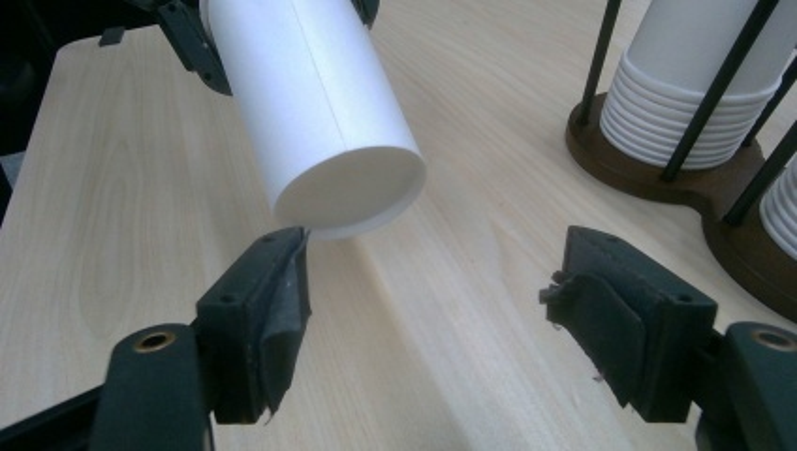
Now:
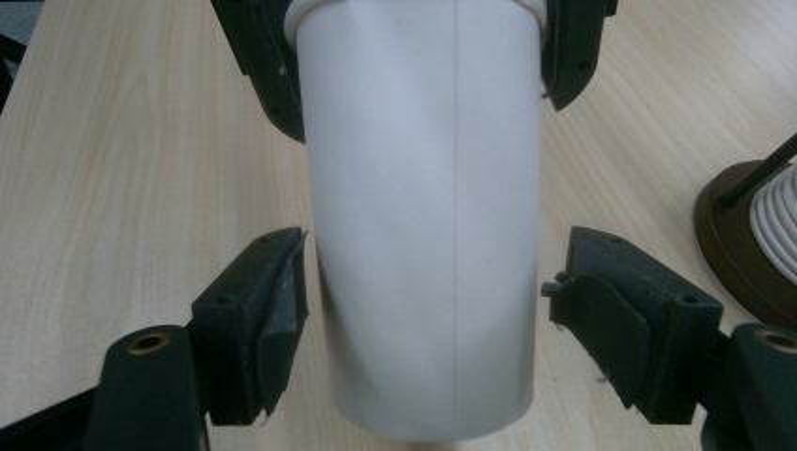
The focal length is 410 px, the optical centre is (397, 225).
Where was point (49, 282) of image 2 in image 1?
[65, 290]
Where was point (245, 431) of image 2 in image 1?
hidden
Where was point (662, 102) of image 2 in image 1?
[531, 76]
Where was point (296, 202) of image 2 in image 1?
[254, 197]
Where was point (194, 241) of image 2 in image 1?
[177, 239]
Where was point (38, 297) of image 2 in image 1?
[57, 301]
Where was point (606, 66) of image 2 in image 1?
[484, 63]
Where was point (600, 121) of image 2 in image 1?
[485, 97]
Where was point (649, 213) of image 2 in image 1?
[531, 145]
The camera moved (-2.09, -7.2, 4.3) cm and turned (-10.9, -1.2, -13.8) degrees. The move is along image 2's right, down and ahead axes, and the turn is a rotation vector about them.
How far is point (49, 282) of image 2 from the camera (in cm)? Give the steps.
Match in image 1: (65, 290)
Lens distortion: small
Without the rotation = (65, 290) rotated by (10.9, 1.2, 13.8) degrees = (80, 133)
Disparity in y = 133 - 282 = -149 px
Pixels from centre = 133 - 225 = -92 px
Depth = (focal length · move down - pixels from centre · move ahead) / disparity = (410 · (-7.2) - (-92) · 4.3) / (-149) = (-2952 - (-395.6)) / (-149) = -2556.4 / (-149) = 17.2 cm
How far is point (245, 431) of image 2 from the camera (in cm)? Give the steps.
Match in image 1: hidden, so can't triangulate
Depth by eye ≈ 14.4 cm
